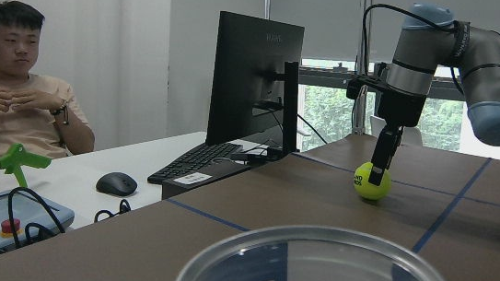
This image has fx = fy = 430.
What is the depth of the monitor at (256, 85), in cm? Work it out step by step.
Actual size ≈ 31.1 cm
Opposite edges: (251, 133), (264, 19)
Size in pixels = √((264 - 251)² + (133 - 19)²) = 115 px
Depth = focal length × actual size / size in pixels = 430 × 31.1 / 115 = 116.3 cm
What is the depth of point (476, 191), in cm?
86.6
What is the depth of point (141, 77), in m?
2.427
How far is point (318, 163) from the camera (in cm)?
100.8
